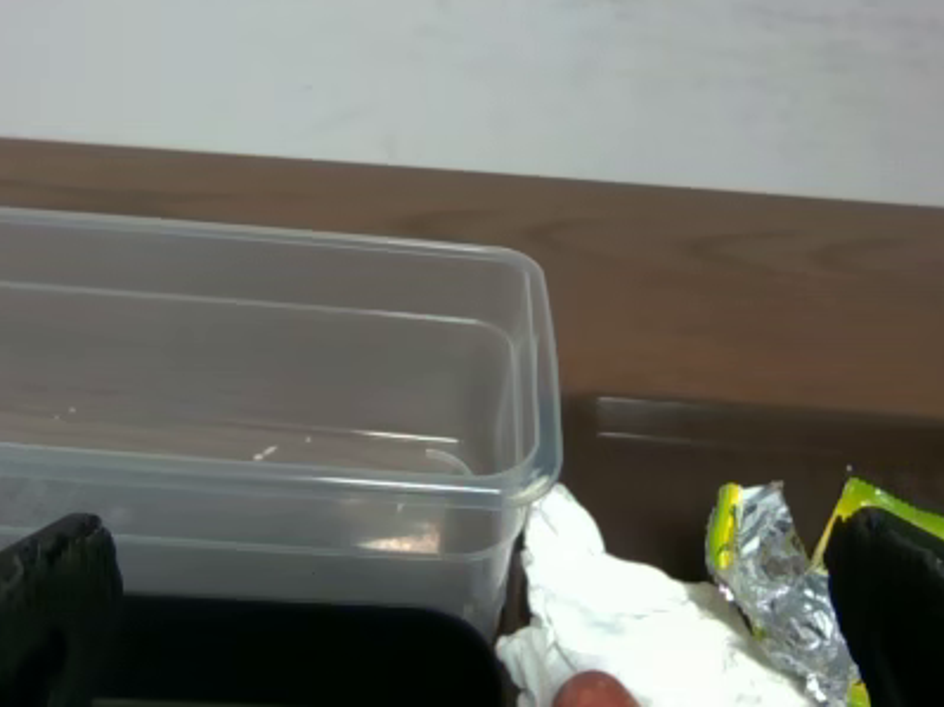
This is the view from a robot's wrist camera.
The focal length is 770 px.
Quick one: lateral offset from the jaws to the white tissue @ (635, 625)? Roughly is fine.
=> Right: 6 centimeters.
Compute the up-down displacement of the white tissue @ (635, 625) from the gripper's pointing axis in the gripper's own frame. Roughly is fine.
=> Down: 14 centimeters.
